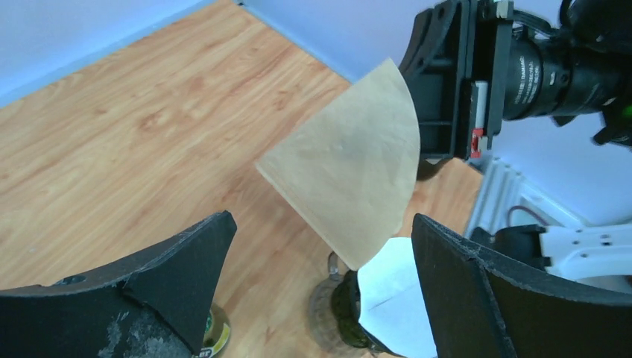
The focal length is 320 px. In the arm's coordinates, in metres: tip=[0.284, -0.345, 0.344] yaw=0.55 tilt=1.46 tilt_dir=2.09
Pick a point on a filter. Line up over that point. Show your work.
Filter: at (350, 171)
Where the gripper would land: (253, 327)
Error right in the image ~ 0.034 m
Error up in the image ~ 0.061 m
Image right, in the arm's axes = (cos(yaw), sin(yaw)) = (cos(0.55), sin(0.55)) = (0.853, 0.523)
Image up, in the arm's axes = (-sin(yaw), cos(yaw)) = (-0.523, 0.853)
Move = error right * image right + error up * image up = 0.034 * (0.853, 0.523) + 0.061 * (-0.523, 0.853) = (-0.003, 0.070) m
Target = tip + move = (0.284, -0.345) + (-0.003, 0.070) = (0.281, -0.275) m
Distance to move = sqrt((-0.003)**2 + 0.070**2) = 0.070 m
Lined up already (within 0.02 m)? 0.070 >= 0.02, so no
